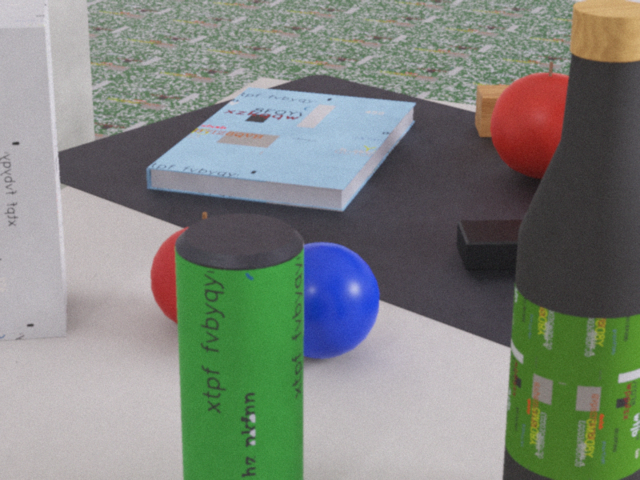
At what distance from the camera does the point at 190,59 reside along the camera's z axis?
4.703 m

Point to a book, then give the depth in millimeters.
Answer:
(286, 149), 1039 millimeters

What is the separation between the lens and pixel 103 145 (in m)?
1.095

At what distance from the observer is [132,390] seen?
73.3cm

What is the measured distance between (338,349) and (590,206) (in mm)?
236

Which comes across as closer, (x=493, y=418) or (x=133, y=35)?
(x=493, y=418)

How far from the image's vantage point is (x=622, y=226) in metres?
0.541

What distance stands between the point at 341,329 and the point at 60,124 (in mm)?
670

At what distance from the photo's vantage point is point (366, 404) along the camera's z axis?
72.0cm

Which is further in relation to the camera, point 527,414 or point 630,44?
point 527,414

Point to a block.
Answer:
(488,244)

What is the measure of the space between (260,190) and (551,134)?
208 mm

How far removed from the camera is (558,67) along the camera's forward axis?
15.229 feet

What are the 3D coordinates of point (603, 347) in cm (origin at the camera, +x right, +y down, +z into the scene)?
(11.2, 4.2, 55.5)

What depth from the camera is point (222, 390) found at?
0.577m

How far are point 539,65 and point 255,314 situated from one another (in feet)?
13.832

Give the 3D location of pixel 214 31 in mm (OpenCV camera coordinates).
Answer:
(-378, -748, 5055)

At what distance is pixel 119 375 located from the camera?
747 mm

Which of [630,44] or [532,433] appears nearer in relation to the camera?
[630,44]
